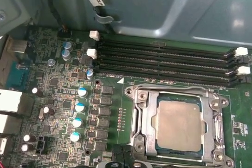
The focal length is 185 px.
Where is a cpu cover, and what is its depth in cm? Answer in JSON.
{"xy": [147, 124], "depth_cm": 16.6}
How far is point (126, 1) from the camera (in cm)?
16.2
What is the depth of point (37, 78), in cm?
18.3
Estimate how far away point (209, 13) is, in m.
0.158
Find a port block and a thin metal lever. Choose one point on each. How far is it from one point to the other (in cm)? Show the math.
Port block: pixel (4, 101), depth ≈ 14.6 cm
Thin metal lever: pixel (195, 167), depth ≈ 16.0 cm
Offset in the image plane ≈ 17.0 cm
Depth offset = 16.0 − 14.6 = 1.4 cm
Distance = √(offset in the image plane² + depth offset²) = √(17.0² + 1.4²) = 17.1 cm
